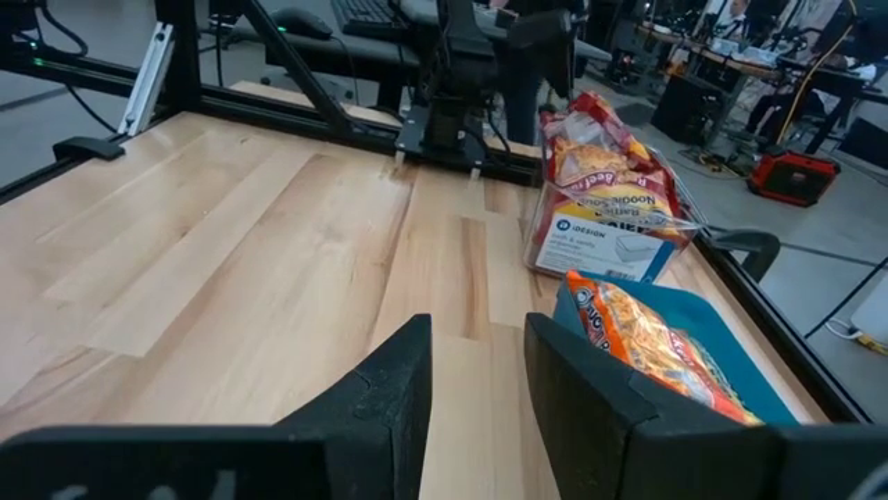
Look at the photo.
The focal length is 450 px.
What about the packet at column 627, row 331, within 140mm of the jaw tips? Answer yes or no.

No

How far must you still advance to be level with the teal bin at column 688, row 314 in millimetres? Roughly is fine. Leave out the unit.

223

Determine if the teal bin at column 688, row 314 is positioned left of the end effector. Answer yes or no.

No

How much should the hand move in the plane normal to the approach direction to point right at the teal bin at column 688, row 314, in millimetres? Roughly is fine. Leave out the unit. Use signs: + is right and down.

(187, 117)

